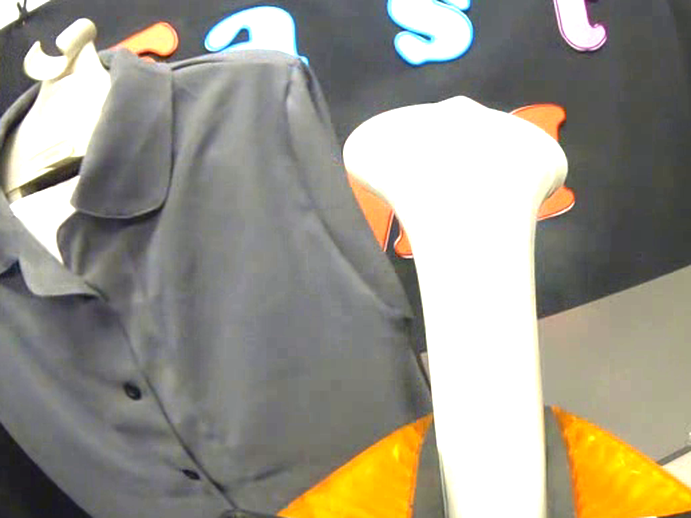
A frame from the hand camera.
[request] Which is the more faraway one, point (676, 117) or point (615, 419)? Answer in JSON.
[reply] {"value": "point (676, 117)"}
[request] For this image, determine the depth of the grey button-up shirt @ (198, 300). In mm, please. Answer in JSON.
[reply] {"value_mm": 318}
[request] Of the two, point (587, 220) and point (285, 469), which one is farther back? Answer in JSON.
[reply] {"value": "point (587, 220)"}
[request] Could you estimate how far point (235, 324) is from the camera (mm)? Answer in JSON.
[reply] {"value_mm": 321}
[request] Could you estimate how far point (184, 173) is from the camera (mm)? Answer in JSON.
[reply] {"value_mm": 305}
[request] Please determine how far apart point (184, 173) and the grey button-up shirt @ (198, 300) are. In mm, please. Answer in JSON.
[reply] {"value_mm": 107}
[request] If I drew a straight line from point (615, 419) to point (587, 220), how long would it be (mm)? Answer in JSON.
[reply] {"value_mm": 885}
